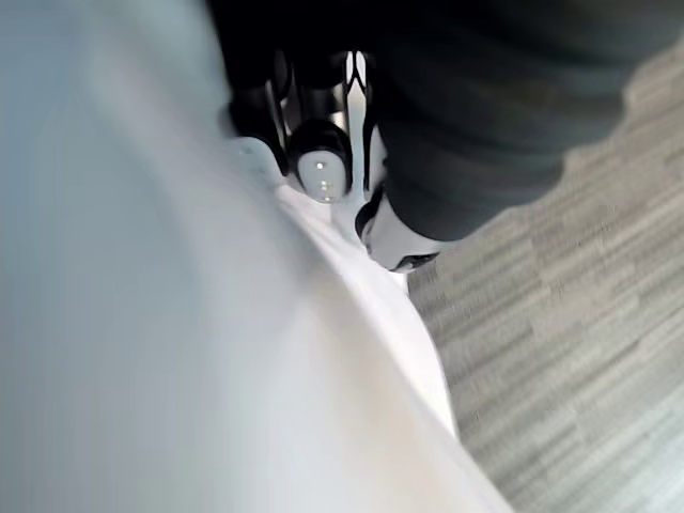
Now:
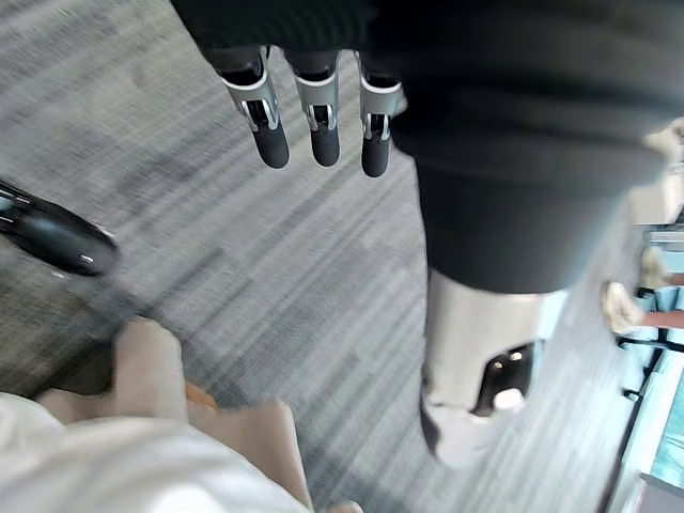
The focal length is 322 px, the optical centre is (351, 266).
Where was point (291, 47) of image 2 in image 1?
on the gripper
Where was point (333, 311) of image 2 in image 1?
hidden
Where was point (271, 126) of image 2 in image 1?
moved
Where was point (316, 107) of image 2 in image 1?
moved
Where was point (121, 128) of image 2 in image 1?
out of view
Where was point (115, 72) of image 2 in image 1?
out of view
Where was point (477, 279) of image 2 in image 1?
on the gripper
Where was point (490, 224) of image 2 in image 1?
on the gripper
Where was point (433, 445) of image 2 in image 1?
on the gripper
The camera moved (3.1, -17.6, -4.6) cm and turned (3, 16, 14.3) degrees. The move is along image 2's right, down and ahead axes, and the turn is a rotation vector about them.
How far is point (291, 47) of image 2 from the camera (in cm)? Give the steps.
In image 1: it moves with the camera, so can't triangulate
Depth ≈ 7.0 cm
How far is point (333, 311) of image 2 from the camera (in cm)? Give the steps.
In image 1: hidden, so can't triangulate
Depth ≈ 70.3 cm
